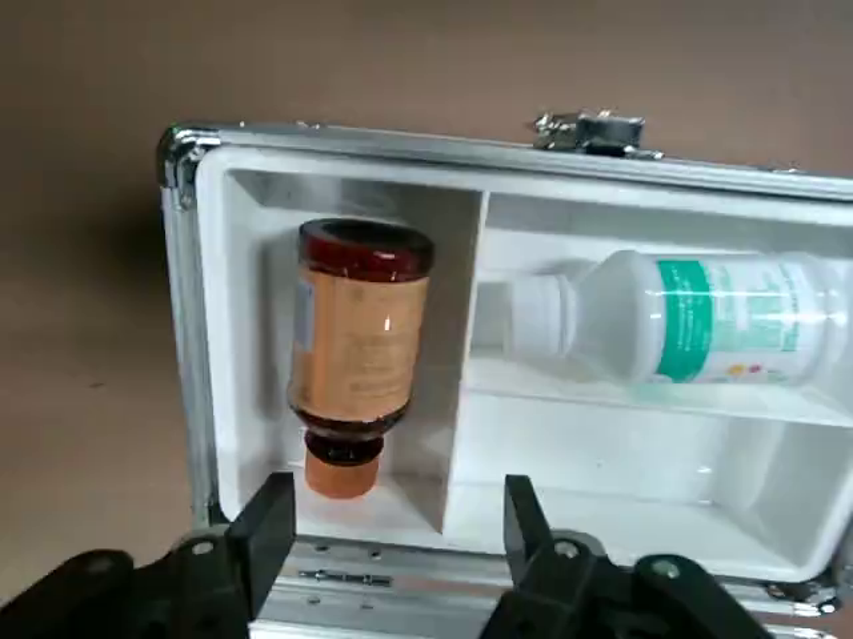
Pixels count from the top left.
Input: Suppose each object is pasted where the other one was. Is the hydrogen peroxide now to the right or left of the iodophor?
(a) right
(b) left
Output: (b) left
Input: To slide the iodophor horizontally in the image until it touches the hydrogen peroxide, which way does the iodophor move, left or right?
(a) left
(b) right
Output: (b) right
